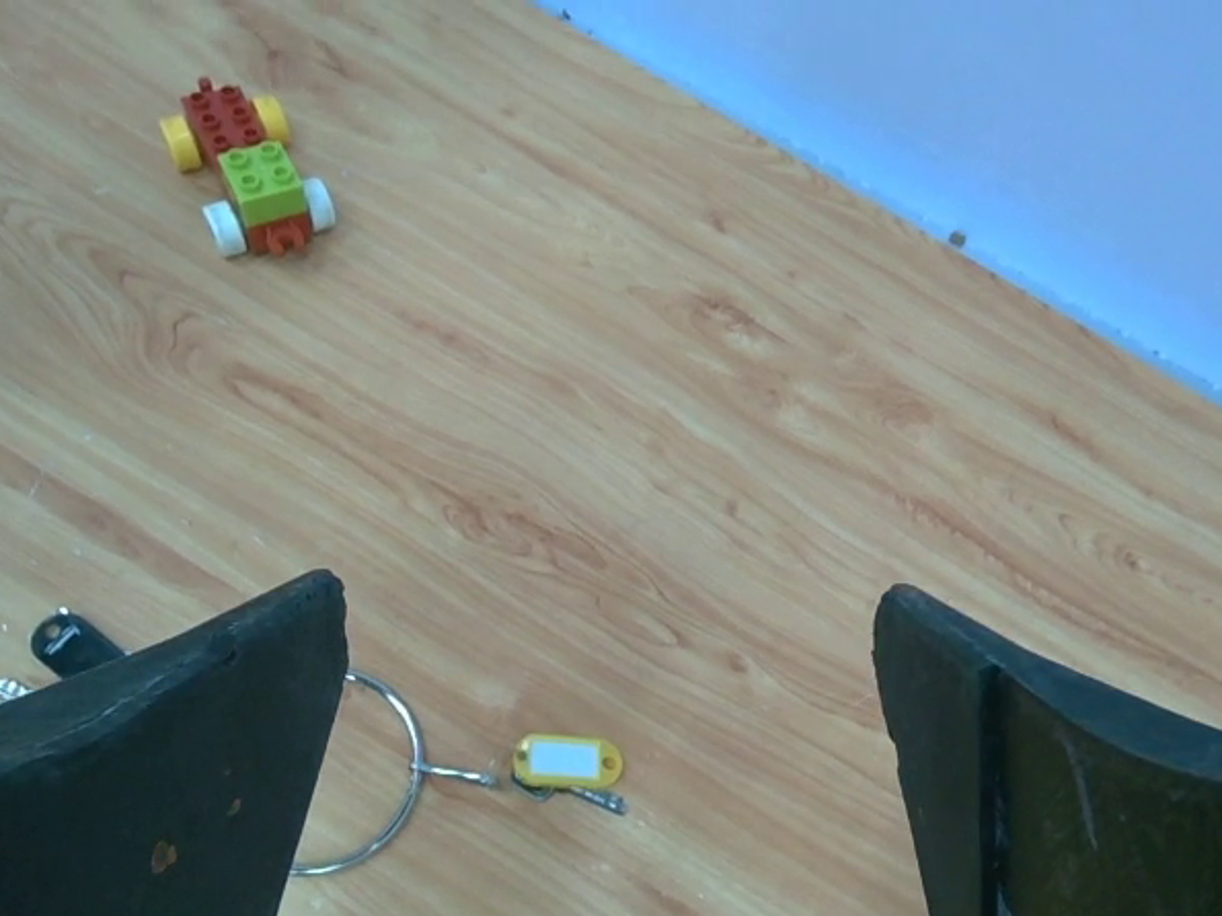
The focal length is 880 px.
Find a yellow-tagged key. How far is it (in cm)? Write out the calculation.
Position in the image: (559, 760)
Edge pixels: (514, 759), (620, 763)
Size in the image = √((620 − 514)² + (763 − 759)²) = 106 px
Actual size ≈ 4.8 cm
Depth = focal length × actual size ÷ size in the image = 880 × 4.8 ÷ 106 = 39.8 cm
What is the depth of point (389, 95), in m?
0.54
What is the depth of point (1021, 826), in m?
0.09
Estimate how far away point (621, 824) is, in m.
0.39
